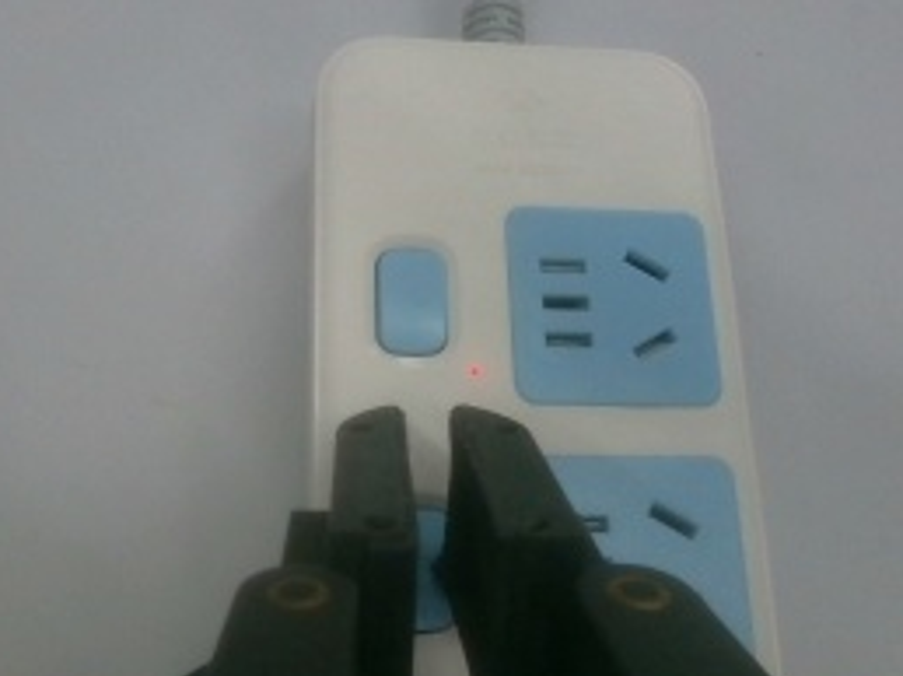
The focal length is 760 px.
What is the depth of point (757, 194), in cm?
16.7
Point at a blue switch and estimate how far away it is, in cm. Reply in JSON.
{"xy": [407, 267], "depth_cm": 12.4}
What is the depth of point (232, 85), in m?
0.16
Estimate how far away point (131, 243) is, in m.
0.15
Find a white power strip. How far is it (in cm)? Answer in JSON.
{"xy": [523, 274], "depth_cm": 12.5}
